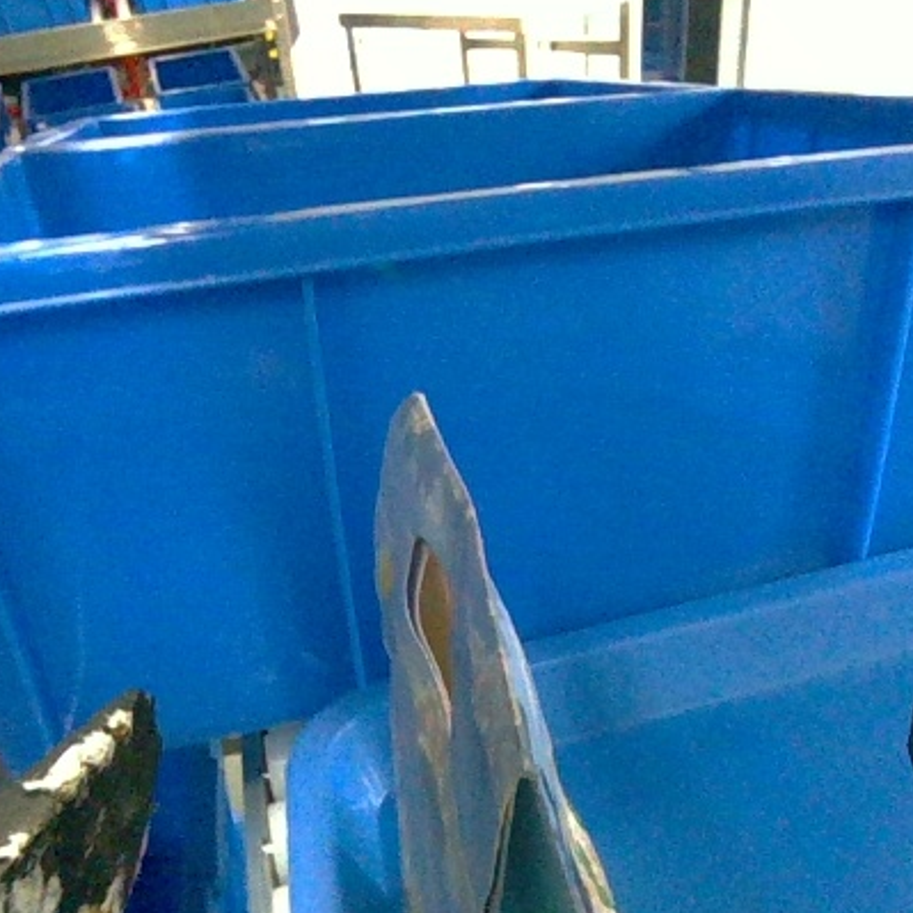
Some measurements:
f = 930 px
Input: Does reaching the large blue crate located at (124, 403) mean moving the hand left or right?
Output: Left.
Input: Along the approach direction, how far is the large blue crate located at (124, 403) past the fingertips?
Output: Approx. 153mm.
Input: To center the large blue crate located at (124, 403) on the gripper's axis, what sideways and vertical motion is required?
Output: Left by 100mm, then down by 32mm.
